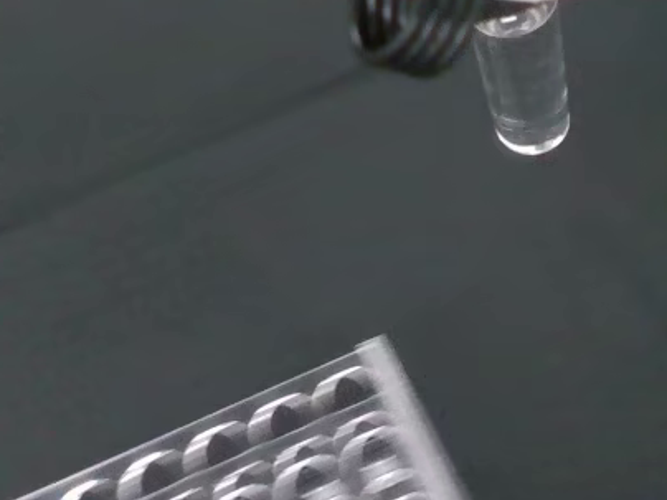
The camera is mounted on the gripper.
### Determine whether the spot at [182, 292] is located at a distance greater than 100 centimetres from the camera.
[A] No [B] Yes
A

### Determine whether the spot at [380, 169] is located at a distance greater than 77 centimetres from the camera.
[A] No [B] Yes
A

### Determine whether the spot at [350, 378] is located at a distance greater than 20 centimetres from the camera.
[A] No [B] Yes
B

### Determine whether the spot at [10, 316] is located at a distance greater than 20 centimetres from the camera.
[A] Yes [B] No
A

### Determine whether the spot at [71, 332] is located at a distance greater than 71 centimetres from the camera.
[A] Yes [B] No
B

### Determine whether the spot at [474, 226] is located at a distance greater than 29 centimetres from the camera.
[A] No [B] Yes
B

